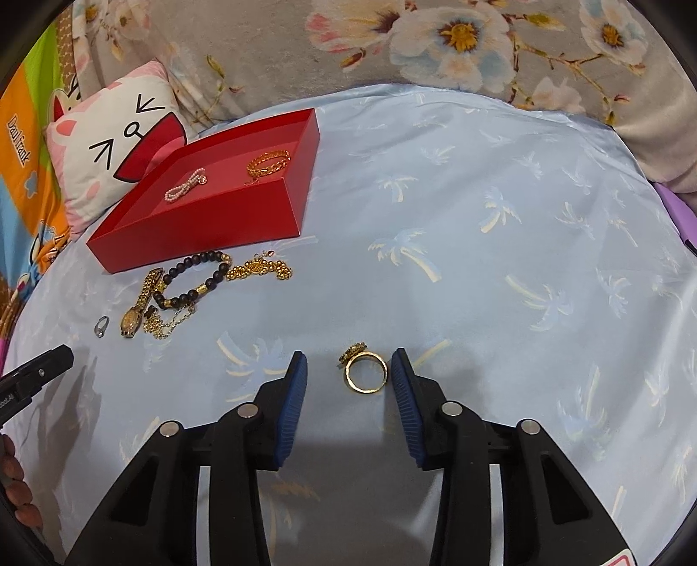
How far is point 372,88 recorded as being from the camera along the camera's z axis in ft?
1.269

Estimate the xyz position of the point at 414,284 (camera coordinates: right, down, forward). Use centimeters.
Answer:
(3.8, -0.5, 15.8)

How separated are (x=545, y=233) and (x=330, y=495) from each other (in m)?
0.227

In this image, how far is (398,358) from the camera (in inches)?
4.45

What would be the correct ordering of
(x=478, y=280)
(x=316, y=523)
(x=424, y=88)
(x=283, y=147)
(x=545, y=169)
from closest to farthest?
(x=316, y=523)
(x=478, y=280)
(x=545, y=169)
(x=283, y=147)
(x=424, y=88)

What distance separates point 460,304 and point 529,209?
13.1cm

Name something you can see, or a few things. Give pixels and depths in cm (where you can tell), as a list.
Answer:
- grey floral blanket (435, 52)
- gold ring (364, 369)
- light blue sheet (479, 217): 19.0 cm

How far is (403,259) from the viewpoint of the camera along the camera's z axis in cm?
17.2

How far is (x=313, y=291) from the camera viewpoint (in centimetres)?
16.4

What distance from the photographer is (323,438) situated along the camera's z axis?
4.23 inches

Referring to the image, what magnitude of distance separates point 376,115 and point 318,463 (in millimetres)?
419

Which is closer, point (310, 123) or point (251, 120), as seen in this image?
point (310, 123)

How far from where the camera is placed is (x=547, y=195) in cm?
20.0

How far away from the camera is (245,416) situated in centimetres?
7.3

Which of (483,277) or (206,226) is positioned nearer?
(483,277)

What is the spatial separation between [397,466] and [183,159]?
0.484 metres

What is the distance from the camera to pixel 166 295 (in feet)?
0.591

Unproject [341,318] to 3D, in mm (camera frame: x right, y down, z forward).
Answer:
(-5, 14, 148)
